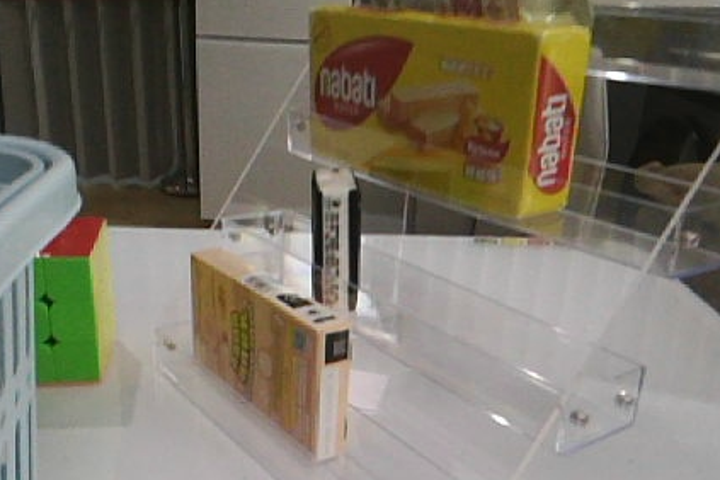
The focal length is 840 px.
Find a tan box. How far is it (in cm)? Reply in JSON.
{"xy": [274, 344], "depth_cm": 49.4}
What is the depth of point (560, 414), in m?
0.357
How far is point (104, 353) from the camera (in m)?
0.591
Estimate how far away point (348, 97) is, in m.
0.531
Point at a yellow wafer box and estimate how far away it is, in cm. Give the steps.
Pixel: (457, 109)
Opposite edges: (436, 195), (451, 15)
Size in the image = √((451 - 436)² + (195 - 15)²) = 181 px
Actual size ≈ 9.6 cm
Distance = focal length × actual size / size in the image = 840 × 9.6 / 181 = 44.6 cm
